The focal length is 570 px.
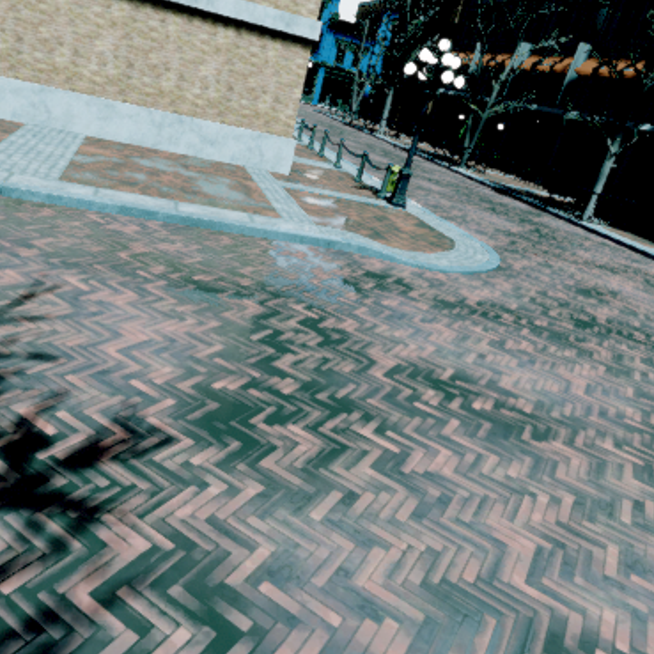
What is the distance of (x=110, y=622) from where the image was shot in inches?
99.4

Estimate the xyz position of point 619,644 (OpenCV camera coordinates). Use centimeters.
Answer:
(165, 181, 327)

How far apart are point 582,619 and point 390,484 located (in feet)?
4.54

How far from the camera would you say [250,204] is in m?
10.7

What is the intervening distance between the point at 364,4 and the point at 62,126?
59780mm

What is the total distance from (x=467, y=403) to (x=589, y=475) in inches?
47.7

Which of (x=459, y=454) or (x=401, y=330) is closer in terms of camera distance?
(x=459, y=454)

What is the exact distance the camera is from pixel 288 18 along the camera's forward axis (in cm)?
1330

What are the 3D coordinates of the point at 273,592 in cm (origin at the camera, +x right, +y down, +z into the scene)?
(-29, 141, 293)

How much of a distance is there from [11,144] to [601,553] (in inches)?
440

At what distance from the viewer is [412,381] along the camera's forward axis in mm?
5717

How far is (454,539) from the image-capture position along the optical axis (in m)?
3.71

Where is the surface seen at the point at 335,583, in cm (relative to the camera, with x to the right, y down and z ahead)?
(4, 144, 311)

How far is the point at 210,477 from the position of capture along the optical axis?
3.63 meters

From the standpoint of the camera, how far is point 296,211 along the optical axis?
35.9ft

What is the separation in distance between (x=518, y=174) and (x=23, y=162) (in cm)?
2945

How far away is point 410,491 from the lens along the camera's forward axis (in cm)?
406

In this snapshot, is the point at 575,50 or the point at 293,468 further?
the point at 575,50

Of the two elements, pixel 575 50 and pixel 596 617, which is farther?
pixel 575 50

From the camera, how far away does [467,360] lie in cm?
659

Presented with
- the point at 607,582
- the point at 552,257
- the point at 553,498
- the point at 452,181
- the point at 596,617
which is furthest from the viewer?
the point at 452,181

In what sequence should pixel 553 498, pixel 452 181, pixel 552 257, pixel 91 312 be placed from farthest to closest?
pixel 452 181
pixel 552 257
pixel 91 312
pixel 553 498

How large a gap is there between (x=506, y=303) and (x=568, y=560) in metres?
5.79
